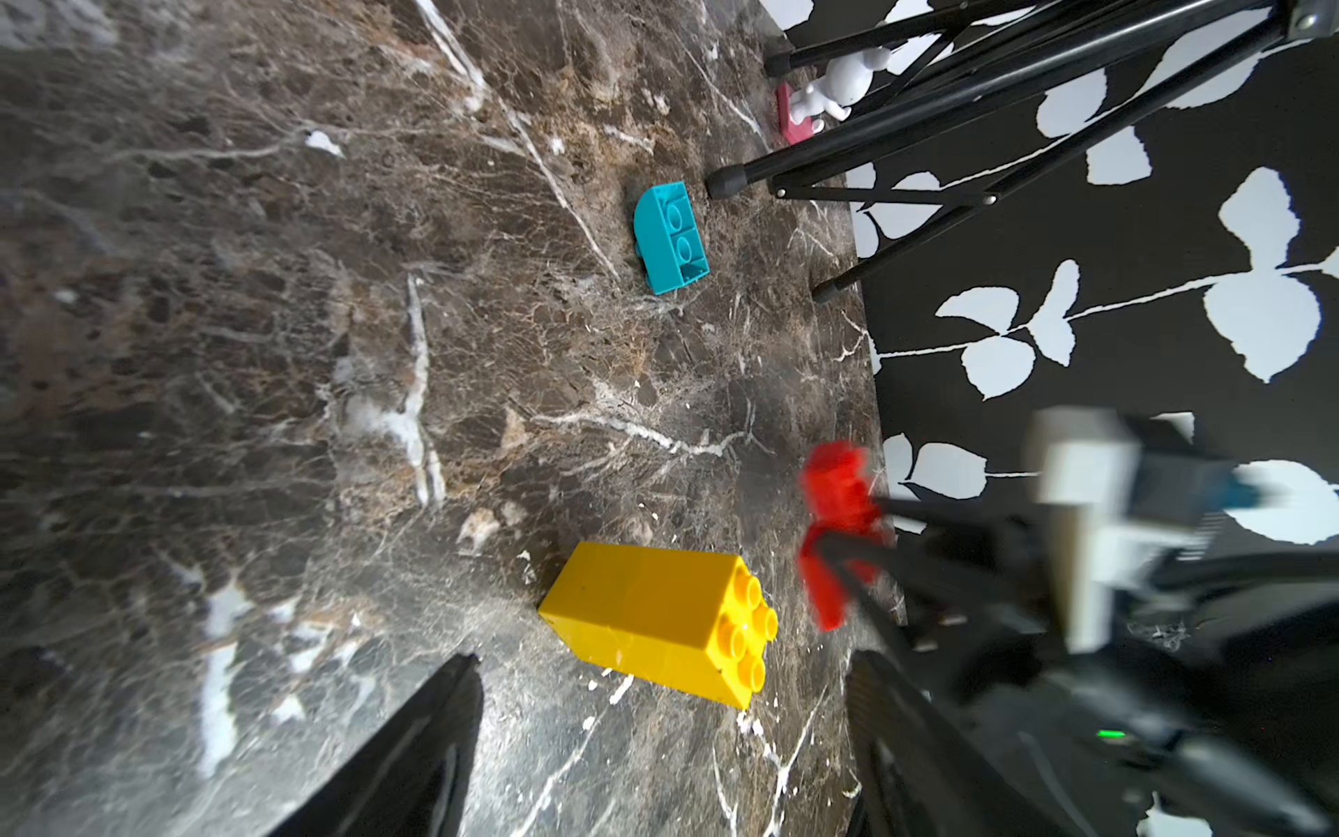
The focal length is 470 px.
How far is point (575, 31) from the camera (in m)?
0.23
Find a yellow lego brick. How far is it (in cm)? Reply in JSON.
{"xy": [662, 614], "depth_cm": 15.0}
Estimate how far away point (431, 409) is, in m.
0.16
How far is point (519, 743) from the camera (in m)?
0.17
